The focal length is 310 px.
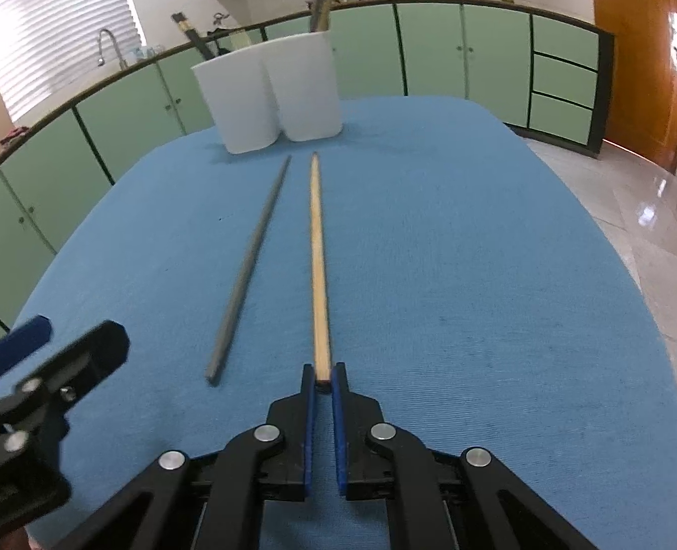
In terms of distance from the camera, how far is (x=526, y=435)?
0.314 feet

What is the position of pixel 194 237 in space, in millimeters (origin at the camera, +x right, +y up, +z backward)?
(-113, 31, -225)

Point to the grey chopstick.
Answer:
(246,272)

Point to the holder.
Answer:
(271, 97)

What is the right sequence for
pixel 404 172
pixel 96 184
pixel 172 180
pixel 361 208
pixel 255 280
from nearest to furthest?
pixel 255 280 < pixel 361 208 < pixel 404 172 < pixel 172 180 < pixel 96 184

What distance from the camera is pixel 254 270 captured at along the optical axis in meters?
0.185

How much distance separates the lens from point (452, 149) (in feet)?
0.871

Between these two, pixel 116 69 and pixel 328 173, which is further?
pixel 116 69

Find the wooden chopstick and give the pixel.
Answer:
[318,263]

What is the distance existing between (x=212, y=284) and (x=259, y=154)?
195 mm

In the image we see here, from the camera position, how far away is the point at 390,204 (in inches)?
8.35

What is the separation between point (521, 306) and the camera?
13.9 cm

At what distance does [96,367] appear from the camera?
0.260 ft

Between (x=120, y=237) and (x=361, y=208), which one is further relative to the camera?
(x=120, y=237)

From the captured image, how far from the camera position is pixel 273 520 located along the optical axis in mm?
88

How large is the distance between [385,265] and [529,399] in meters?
0.104

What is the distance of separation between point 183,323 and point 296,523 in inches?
4.99

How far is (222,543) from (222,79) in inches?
13.80

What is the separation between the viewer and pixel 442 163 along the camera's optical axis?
247mm

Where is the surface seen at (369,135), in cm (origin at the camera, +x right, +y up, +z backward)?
(3.4, 15.0, -30.8)
